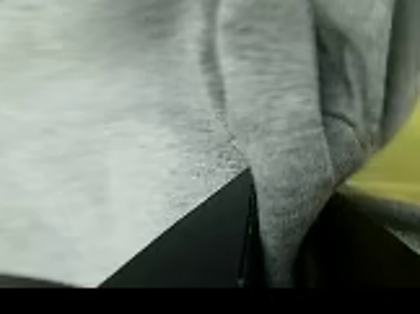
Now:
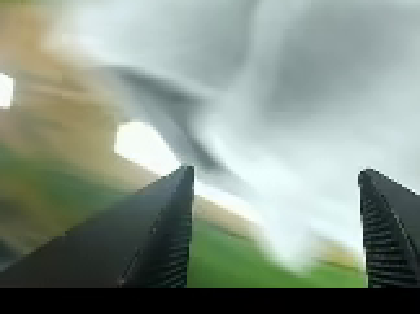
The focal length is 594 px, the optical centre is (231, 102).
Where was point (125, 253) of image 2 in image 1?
on the gripper
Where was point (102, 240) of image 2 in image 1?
on the gripper
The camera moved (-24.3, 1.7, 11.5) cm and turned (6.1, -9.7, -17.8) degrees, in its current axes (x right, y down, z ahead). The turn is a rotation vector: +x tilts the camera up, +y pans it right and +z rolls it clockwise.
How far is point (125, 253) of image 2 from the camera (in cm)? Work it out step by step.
In image 1: it moves with the camera, so can't triangulate
Estimated depth ≈ 12.1 cm
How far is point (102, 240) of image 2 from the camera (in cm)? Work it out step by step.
In image 1: it moves with the camera, so can't triangulate
Estimated depth ≈ 12.1 cm
